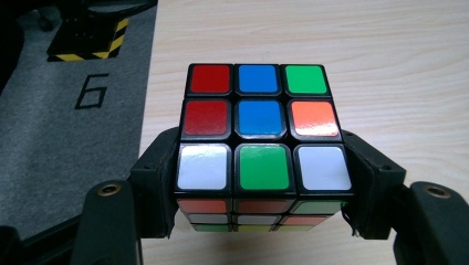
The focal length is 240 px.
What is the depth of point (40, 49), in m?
1.23
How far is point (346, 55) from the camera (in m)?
0.24
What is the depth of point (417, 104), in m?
0.20
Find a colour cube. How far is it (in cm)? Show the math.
Pixel: (262, 179)
Opposite edges: (179, 147), (343, 147)
Size in pixels = 343 - 179 = 164 px
Real size: about 5.2 cm
Depth = focal length * real size / size in pixels = 240 * 5.2 / 164 = 7.6 cm
